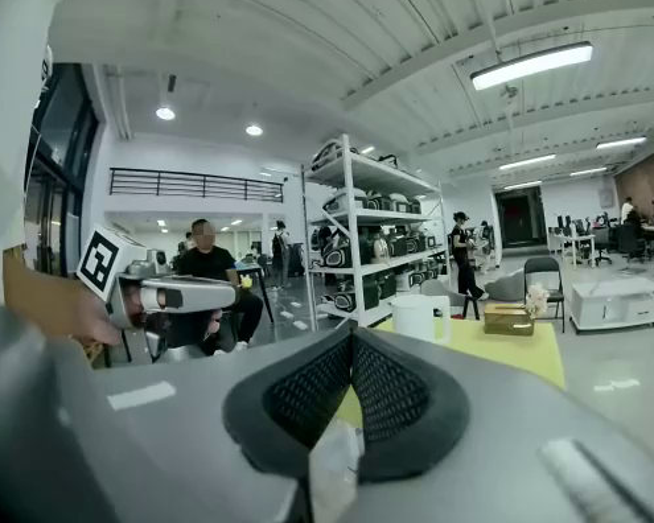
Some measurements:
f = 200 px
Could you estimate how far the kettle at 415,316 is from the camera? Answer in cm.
58.3 cm.
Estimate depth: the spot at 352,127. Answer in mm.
2192 mm.
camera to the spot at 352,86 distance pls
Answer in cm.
163.4 cm.
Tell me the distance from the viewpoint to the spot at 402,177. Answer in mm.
1805 mm.
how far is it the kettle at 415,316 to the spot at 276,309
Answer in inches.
111.1 in.
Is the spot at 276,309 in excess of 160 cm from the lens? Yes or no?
Yes.
